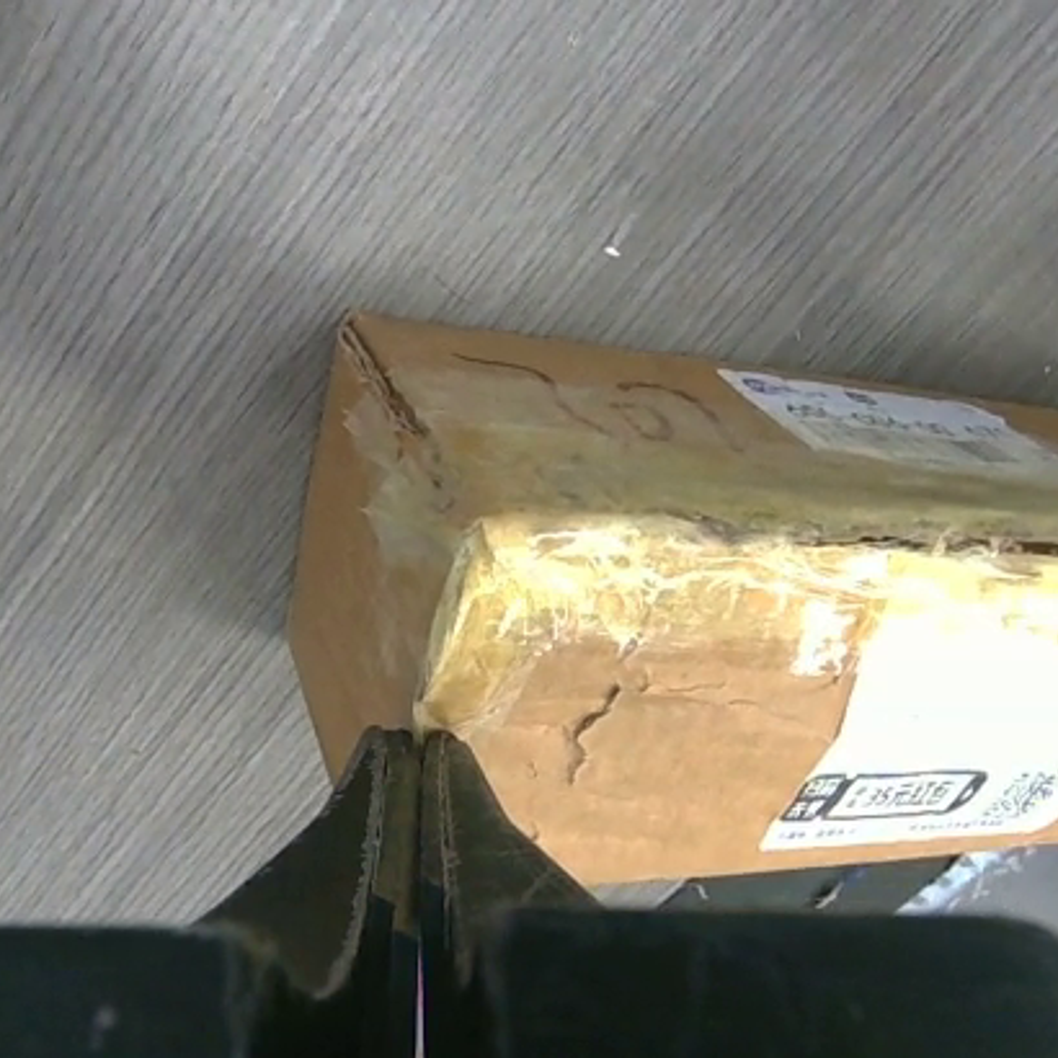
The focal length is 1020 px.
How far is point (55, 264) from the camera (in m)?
0.16
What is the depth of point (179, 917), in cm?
25.7
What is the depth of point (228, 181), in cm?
15.9
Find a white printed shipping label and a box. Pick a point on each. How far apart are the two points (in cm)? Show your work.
White printed shipping label: at (981, 734), depth ≈ 17.2 cm
Box: at (739, 618), depth ≈ 14.2 cm
Gap in the image plane ≈ 5.5 cm
Depth gap = 17.2 - 14.2 = 3.0 cm
Distance = sqrt(gap in the image plane^2 + depth gap^2) = sqrt(5.5^2 + 3.0^2) = 6.3 cm
